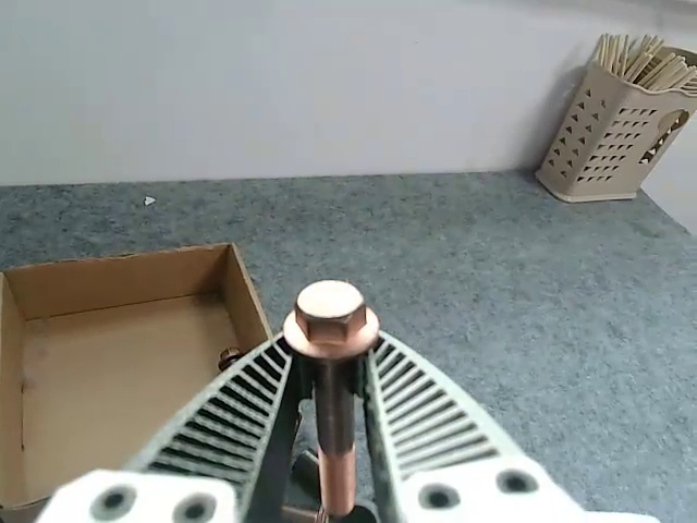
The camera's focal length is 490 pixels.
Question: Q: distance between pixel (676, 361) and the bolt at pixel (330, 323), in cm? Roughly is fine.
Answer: 48 centimetres

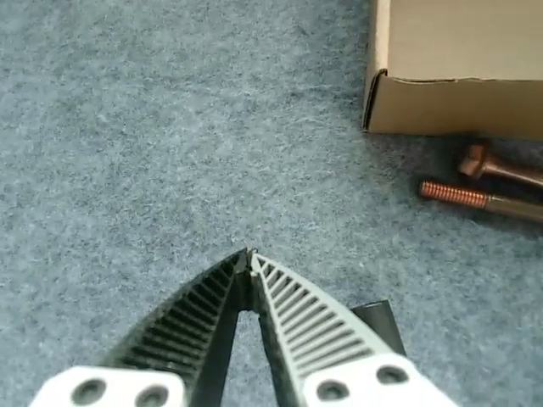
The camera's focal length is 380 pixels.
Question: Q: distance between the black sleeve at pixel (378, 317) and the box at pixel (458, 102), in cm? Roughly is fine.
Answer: 9 centimetres

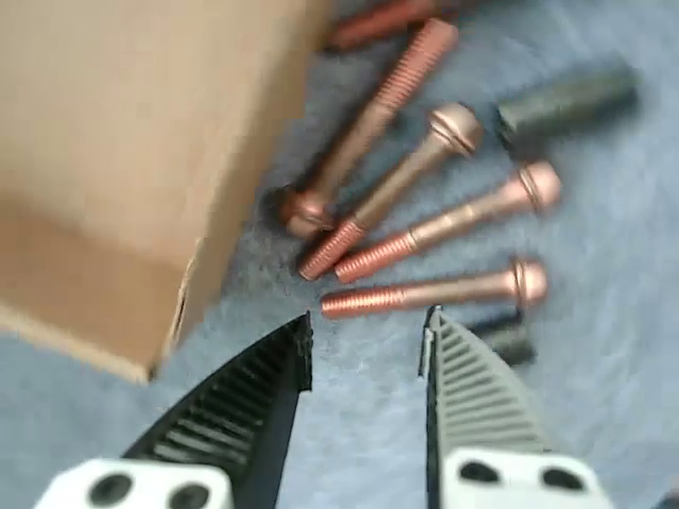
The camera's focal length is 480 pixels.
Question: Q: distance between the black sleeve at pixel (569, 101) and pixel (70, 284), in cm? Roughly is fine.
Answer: 15 centimetres

